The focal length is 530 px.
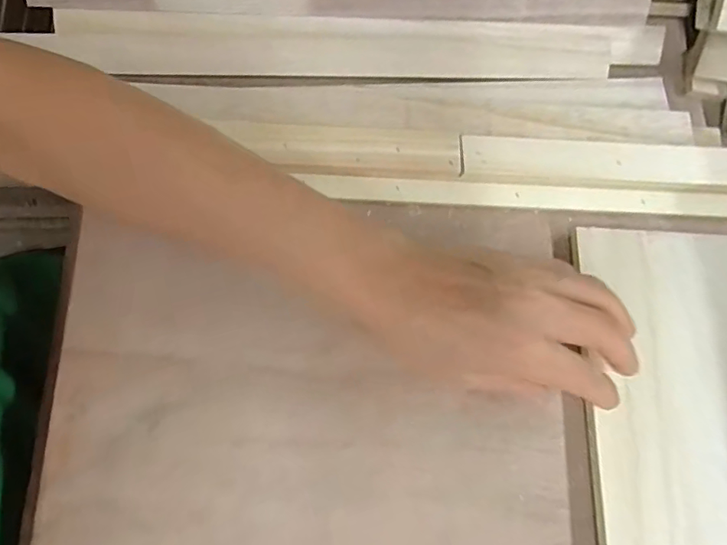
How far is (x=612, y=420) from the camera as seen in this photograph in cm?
34.0

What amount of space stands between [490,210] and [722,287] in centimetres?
15.0

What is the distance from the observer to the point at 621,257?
1.173 ft

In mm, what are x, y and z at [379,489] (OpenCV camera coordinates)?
(8, 125, 319)

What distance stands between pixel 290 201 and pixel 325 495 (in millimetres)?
172

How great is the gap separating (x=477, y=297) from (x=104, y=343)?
22.0 cm

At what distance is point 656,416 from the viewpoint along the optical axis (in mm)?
345

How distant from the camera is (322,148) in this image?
33.3 cm

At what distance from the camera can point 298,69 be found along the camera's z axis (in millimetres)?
353

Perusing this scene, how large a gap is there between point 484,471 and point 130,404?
0.213 meters

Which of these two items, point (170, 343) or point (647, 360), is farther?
point (647, 360)

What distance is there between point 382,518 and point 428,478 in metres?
0.035

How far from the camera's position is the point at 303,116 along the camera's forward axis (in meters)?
0.335

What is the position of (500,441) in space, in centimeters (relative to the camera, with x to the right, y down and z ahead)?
(8.0, 9.9, 33.3)

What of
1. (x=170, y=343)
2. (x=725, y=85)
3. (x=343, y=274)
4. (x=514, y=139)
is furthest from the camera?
(x=725, y=85)

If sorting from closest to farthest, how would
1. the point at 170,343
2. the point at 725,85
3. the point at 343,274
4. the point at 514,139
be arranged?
the point at 343,274, the point at 170,343, the point at 514,139, the point at 725,85

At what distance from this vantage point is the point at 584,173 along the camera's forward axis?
1.167 feet

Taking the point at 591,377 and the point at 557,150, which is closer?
the point at 591,377

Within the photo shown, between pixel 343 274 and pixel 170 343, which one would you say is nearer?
pixel 343 274

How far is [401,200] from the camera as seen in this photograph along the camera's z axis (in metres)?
0.348

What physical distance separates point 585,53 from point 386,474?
30.9cm

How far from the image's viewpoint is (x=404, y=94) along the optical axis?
353 millimetres

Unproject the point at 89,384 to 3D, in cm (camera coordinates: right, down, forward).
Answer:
(-16.5, 6.7, 30.7)
